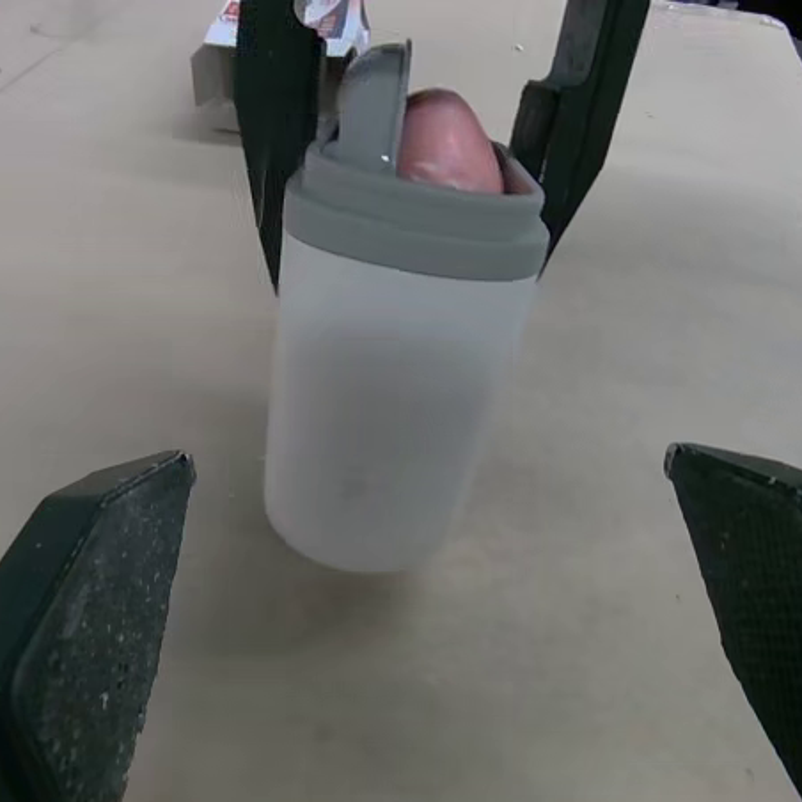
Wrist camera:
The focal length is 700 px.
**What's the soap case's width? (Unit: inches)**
1.7

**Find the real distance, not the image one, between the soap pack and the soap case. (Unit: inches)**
8.8

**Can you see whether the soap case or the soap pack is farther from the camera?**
soap pack

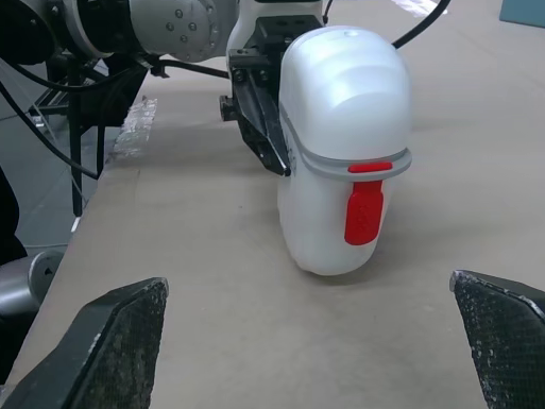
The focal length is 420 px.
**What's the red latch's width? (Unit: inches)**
0.5

